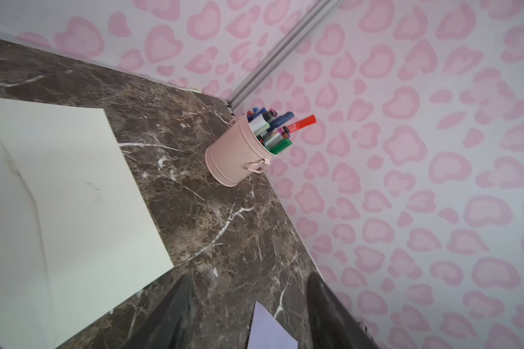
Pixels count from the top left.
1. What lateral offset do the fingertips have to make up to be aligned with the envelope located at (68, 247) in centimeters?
16.6 cm left
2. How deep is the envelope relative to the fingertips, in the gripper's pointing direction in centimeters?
7.0 cm
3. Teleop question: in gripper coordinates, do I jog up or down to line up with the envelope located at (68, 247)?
down
